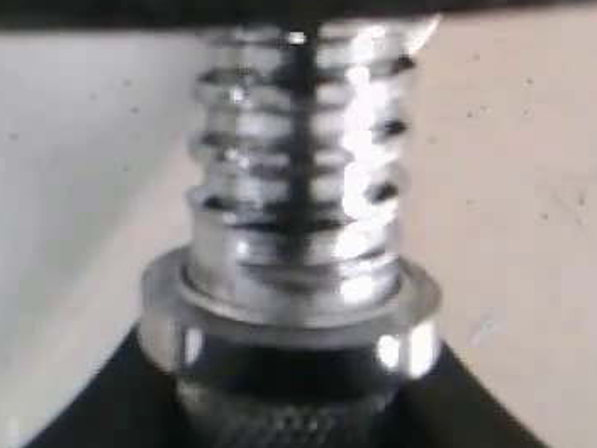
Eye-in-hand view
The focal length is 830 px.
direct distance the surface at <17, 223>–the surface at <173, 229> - 1 in
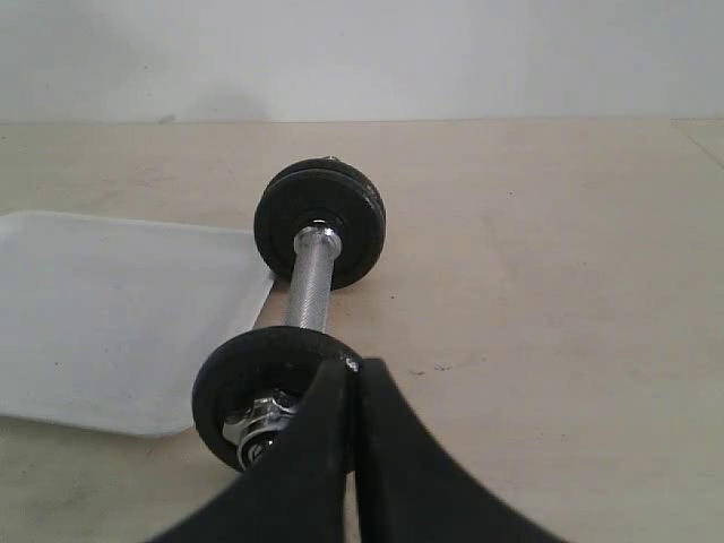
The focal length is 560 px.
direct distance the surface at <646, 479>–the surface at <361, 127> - 19 in
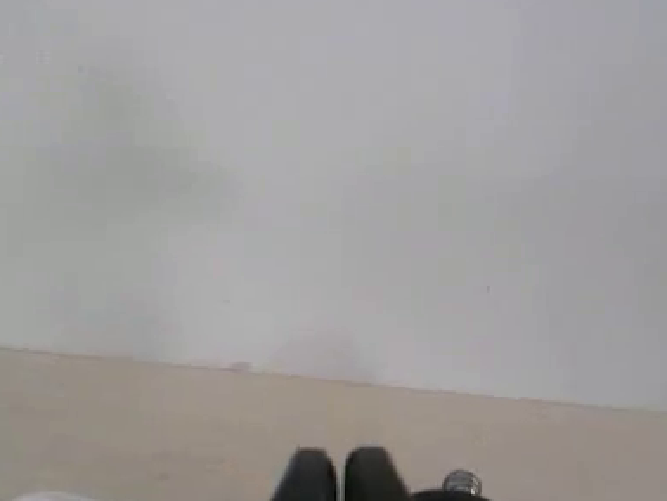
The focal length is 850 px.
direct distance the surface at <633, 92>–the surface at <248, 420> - 15 in
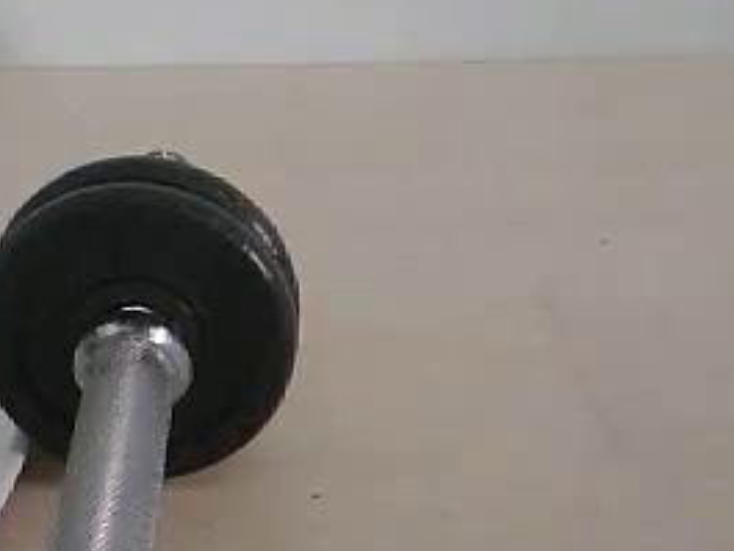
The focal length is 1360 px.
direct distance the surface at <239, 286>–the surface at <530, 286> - 6 in
